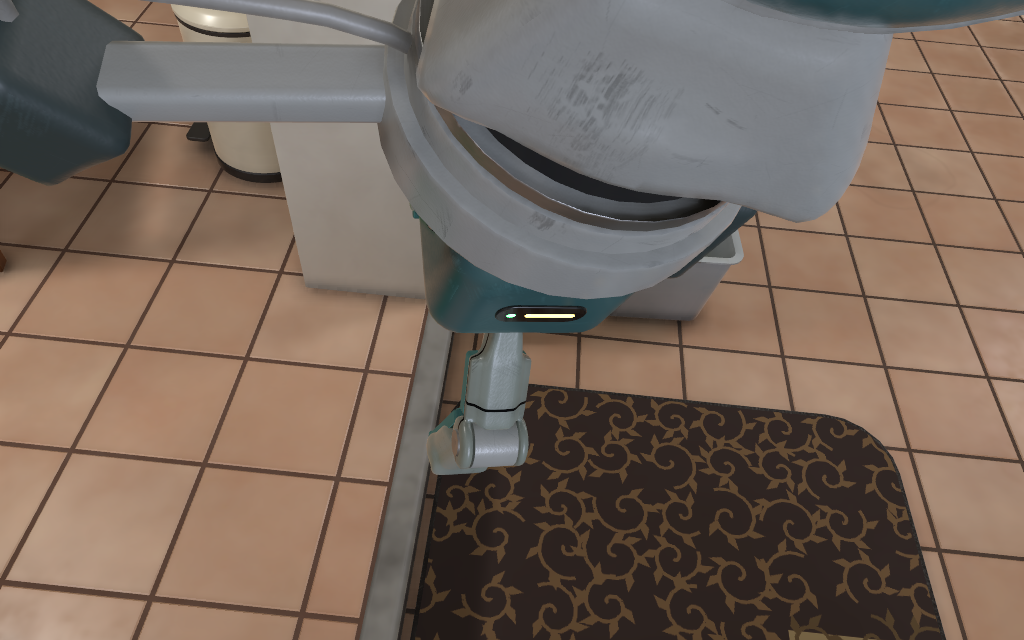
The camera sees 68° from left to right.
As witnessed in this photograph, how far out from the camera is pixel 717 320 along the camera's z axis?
1.657 metres

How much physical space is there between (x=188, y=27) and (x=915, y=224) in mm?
1711

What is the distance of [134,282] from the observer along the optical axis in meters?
1.431

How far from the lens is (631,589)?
1252 millimetres

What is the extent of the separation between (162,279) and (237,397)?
33.3 cm

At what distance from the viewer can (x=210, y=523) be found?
113.1cm

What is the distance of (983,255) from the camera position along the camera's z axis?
184.3cm

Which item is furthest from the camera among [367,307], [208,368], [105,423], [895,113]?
[895,113]

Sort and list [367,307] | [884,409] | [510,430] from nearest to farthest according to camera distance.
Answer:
[510,430] < [367,307] < [884,409]

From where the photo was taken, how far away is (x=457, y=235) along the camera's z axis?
12.4 cm

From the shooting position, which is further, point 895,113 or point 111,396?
point 895,113

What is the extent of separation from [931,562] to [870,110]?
4.840 feet

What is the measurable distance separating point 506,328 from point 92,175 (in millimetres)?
1740

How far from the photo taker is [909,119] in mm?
2209

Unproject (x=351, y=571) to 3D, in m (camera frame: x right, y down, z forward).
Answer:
(-0.232, 0.364, 1.096)

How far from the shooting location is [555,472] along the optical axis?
1.385m

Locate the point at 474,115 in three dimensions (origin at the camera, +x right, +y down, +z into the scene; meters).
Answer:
(-0.005, -0.027, 0.100)

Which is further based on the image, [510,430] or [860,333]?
[860,333]

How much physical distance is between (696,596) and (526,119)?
1286mm

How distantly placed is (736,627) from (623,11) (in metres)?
1.305

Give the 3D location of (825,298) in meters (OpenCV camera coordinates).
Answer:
(0.710, -0.049, 1.719)

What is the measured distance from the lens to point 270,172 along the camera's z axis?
1616 mm

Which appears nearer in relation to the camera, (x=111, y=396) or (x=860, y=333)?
(x=111, y=396)
